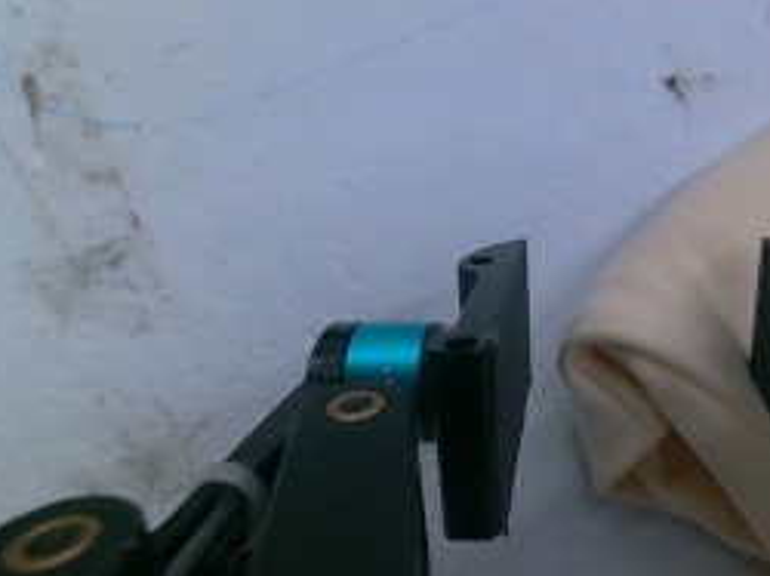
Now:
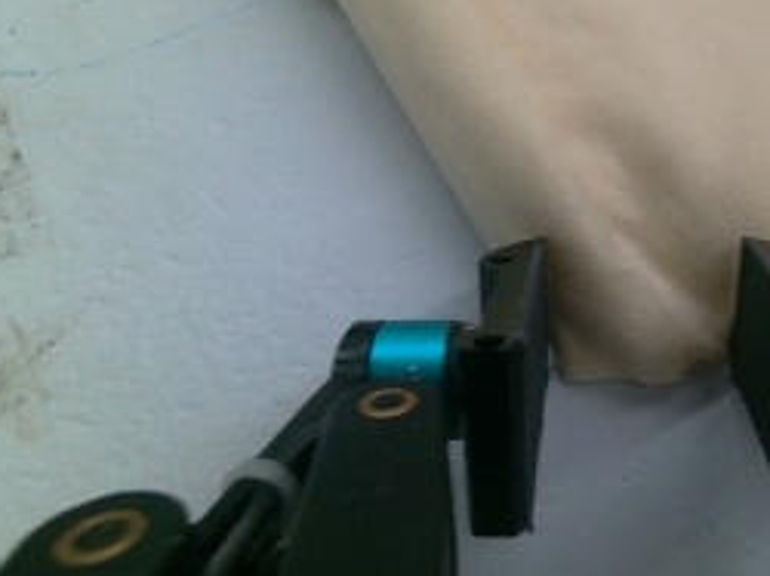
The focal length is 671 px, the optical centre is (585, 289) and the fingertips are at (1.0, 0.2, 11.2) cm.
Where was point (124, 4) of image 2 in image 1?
[224, 52]
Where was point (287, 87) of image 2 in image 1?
[406, 153]
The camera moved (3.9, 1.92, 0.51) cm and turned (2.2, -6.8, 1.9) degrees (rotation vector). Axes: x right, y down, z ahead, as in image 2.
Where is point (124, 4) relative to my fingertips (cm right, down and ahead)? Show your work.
Same point in image 1: (224, 52)
Lens distortion: small
Corrected for the turn = (224, 52) rotated by (-2.2, 6.8, -1.9) degrees = (318, 102)
Parallax in x = 318 - 124 = 194 px
Pixels from centre = 318 - 585 = -267 px
Depth = (focal length · move right - pixels from centre · move ahead) / parallax = (671 · 3.9 - (-267) · 0.51) / 194 = (2616.9 - (-136.17)) / 194 = 2753.07 / 194 = 14.2 cm
Right of the camera ≈ -9.9 cm
Down from the camera ≈ -6.1 cm
From the fingertips = (right, down, depth) - fingertips = (-9.9, -6.1, 14.2) - (1.0, 0.2, 11.2) = (-10.9, -6.3, 3.0) cm
Would closing now pinch that exact spot? no
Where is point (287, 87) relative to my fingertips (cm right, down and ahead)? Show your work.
Same point in image 1: (406, 153)
Lens distortion: small
Corrected for the turn = (406, 153) rotated by (-2.2, 6.8, -1.9) degrees = (486, 187)
Parallax in x = 486 - 287 = 199 px
Pixels from centre = 486 - 585 = -99 px
Depth = (focal length · move right - pixels from centre · move ahead) / parallax = (671 · 3.9 - (-99) · 0.51) / 199 = (2616.9 - (-50.49)) / 199 = 2667.39 / 199 = 13.4 cm
Right of the camera = (x - centre x) · depth / focal length = (287 - 585) · 13.4 / 671 = -6.0 cm
Down from the camera = (y - centre y) · depth / focal length = (87 - 289) · 13.4 / 671 = -4.0 cm
From the fingertips = (right, down, depth) - fingertips = (-6.0, -4.0, 13.4) - (1.0, 0.2, 11.2) = (-7.0, -4.2, 2.2) cm
Would closing now pinch that exact spot? no
